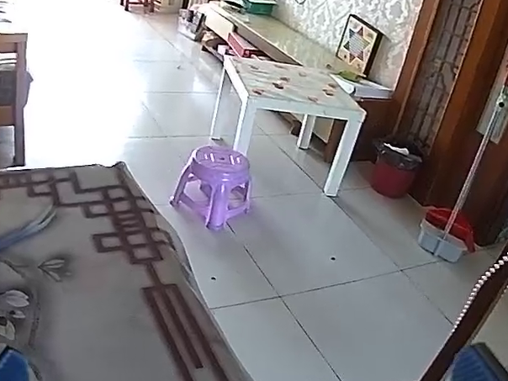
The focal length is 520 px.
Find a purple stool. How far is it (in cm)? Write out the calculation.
Pixel: (222, 169)
Endpoints: (183, 170), (250, 203)
Apparent span = √((250 - 183)² + (203 - 170)²) = 75 px
Real span ≈ 29.7 cm
Depth = focal length · real span / apparent span = 520 · 29.7 / 75 = 205.9 cm
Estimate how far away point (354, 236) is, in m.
2.120
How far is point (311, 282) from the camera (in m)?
1.811
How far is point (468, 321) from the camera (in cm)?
62.0
